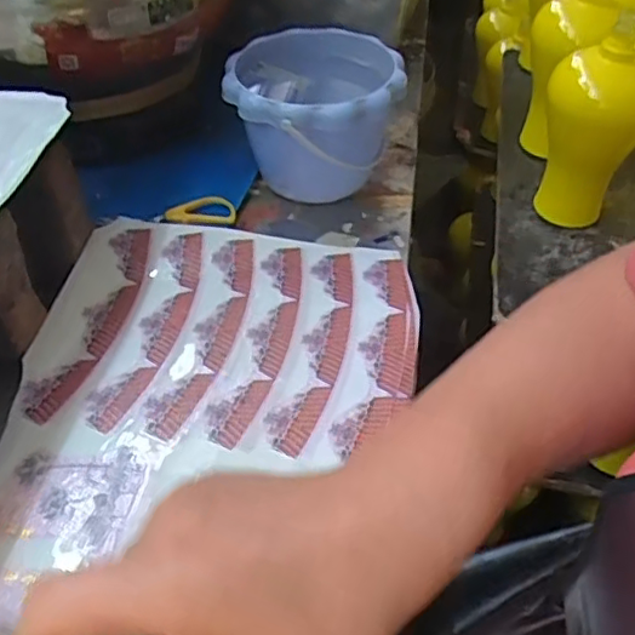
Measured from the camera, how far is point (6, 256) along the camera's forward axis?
465 millimetres

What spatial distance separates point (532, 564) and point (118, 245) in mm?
413

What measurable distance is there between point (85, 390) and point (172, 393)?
0.064m

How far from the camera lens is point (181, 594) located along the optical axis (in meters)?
0.206

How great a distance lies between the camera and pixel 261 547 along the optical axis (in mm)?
216

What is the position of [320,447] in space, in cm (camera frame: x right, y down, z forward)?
(0.2, 8.7, 45.9)

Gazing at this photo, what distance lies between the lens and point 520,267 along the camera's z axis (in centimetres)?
71.1

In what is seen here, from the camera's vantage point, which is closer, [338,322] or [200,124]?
[338,322]

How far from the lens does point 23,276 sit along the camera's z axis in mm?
489

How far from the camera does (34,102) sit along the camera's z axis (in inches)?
20.28

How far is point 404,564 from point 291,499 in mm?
43

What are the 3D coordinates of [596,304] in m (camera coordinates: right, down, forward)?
(0.133, -0.006, 0.329)

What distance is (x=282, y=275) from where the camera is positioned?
0.586 meters

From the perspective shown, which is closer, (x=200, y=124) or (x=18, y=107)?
(x=18, y=107)

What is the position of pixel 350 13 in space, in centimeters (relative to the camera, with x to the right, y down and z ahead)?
(3.9, -35.5, 80.8)

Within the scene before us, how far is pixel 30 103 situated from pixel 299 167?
22.1cm

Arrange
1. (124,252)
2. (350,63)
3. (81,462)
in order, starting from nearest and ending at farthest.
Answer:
(81,462), (124,252), (350,63)

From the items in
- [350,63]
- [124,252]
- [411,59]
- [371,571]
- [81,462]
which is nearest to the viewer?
[371,571]

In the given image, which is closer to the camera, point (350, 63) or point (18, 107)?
point (18, 107)

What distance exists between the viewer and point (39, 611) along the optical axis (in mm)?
205

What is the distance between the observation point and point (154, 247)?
0.603 m

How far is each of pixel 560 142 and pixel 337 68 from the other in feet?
0.766

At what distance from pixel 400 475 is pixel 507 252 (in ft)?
1.719
